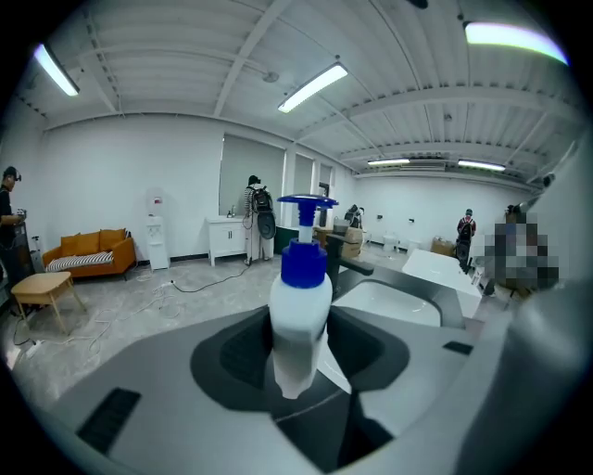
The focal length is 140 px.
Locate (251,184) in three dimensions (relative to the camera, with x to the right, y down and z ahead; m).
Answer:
(-0.830, -1.002, 2.366)

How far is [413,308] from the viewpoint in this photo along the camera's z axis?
1.291 ft

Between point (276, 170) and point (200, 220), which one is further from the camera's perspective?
point (276, 170)

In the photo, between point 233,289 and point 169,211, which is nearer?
point 233,289

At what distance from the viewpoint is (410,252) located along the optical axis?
11.127ft

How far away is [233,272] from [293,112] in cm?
300.1

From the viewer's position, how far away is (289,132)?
271.0 centimetres

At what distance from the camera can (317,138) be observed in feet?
9.980

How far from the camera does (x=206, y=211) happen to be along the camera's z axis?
2.302m

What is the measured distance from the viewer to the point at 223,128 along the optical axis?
210.2 centimetres

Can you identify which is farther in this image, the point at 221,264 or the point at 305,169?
the point at 305,169

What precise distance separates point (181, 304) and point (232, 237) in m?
1.318

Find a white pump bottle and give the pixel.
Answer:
(300, 320)

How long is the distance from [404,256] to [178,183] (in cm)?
546.8

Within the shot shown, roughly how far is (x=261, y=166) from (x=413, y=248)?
14.892 feet

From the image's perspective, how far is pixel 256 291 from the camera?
157.1 cm

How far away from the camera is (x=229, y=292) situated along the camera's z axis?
1.485 metres

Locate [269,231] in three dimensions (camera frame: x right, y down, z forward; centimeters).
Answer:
(-45.2, -12.8, 220.1)
